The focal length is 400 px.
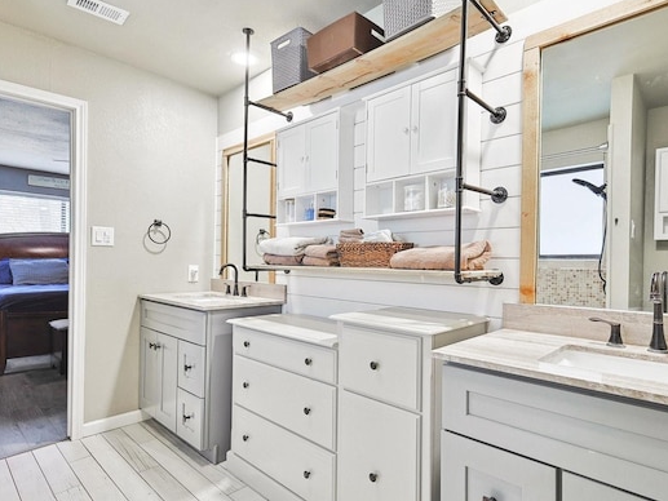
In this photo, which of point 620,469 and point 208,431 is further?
point 208,431

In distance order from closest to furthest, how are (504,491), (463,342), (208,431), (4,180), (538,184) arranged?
(504,491) < (463,342) < (538,184) < (208,431) < (4,180)

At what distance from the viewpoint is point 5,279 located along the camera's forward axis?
540cm

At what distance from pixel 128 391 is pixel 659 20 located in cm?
351

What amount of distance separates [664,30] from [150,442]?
10.8 feet

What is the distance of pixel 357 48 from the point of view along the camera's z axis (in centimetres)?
200

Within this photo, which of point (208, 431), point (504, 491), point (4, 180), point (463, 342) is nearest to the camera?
point (504, 491)

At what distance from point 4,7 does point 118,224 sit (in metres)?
1.33

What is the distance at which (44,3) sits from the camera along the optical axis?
7.40 feet

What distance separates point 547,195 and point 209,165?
267cm

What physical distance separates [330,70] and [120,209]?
5.91 ft

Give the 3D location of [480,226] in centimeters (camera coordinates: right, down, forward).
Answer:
(65, -10, 177)

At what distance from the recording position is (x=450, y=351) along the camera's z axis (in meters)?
1.23

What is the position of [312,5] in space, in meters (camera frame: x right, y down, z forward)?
(-0.11, -1.31, 2.19)

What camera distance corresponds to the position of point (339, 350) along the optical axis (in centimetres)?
166

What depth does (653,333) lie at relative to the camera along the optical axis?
49.1 inches

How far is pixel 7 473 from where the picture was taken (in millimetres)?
2247

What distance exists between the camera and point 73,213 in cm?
272

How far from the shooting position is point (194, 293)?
3165 mm

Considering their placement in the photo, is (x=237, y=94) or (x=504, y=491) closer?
(x=504, y=491)

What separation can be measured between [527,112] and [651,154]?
18.2 inches

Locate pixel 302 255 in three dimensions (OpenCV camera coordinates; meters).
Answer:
(-0.17, 0.03, 2.27)

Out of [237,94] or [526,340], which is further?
[237,94]
